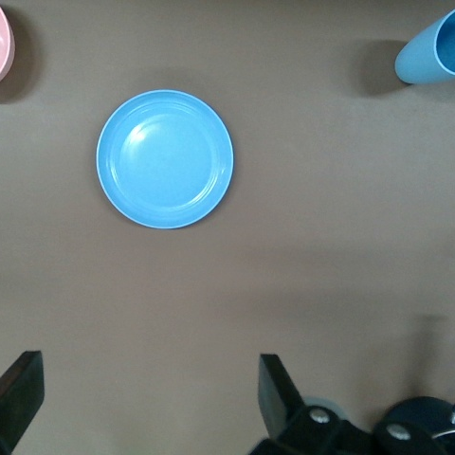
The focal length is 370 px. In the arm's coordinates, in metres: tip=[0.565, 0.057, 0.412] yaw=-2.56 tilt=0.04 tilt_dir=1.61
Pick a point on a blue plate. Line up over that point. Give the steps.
Blue plate: pixel (164, 152)
Where the gripper would land: (174, 228)
Error right in the image ≈ -0.013 m
Error up in the image ≈ 0.114 m
Image right, in the arm's axes = (cos(yaw), sin(yaw)) = (cos(-2.56), sin(-2.56)) = (-0.836, -0.549)
Image up, in the arm's axes = (-sin(yaw), cos(yaw)) = (0.549, -0.836)
Move = error right × image right + error up × image up = -0.013 × (-0.836, -0.549) + 0.114 × (0.549, -0.836) = (0.073, -0.088) m
Target = tip + move = (0.565, 0.057) + (0.073, -0.088) = (0.638, -0.031) m
Distance to move = √(0.073² + (-0.088)²) = 0.114 m
Lined up already (within 0.02 m)? 0.114 ≥ 0.02, so no
